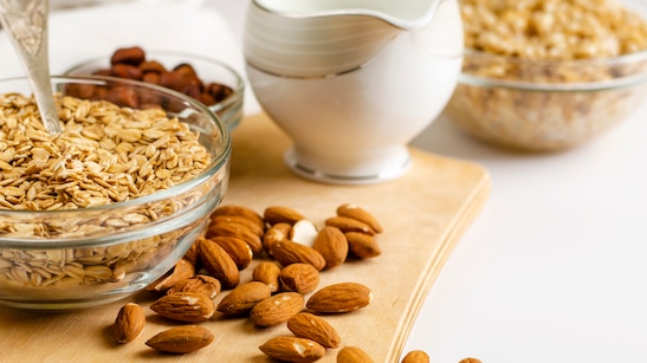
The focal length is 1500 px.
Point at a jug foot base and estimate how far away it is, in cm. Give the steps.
Position in the image: (349, 179)
Opposite edges: (288, 167), (407, 172)
Size in the image = sqrt((407 - 288)^2 + (172 - 167)^2) = 119 px
Real size: about 5.5 cm
Distance from the camera = focal length * real size / size in the image = 1500 * 5.5 / 119 = 69.3 cm
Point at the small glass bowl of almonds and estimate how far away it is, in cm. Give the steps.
Position in the image: (176, 77)
Opposite edges: (75, 65), (243, 94)
Size in the image = sqrt((243 - 75)^2 + (94 - 65)^2) = 170 px
Real size: about 7.9 cm
Distance from the camera = focal length * real size / size in the image = 1500 * 7.9 / 170 = 69.7 cm
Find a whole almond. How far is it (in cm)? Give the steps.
Position in the image: (181, 339)
Opposite edges: (146, 343), (214, 336)
Size in the image = sqrt((214 - 146)^2 + (343 - 336)^2) = 68 px
Real size: about 2.5 cm
Distance from the camera = focal length * real size / size in the image = 1500 * 2.5 / 68 = 55.1 cm
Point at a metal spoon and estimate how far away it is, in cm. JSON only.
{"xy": [27, 30], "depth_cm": 62.5}
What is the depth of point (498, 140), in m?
0.734
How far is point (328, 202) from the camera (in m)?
0.659
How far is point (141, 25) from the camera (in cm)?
77.5
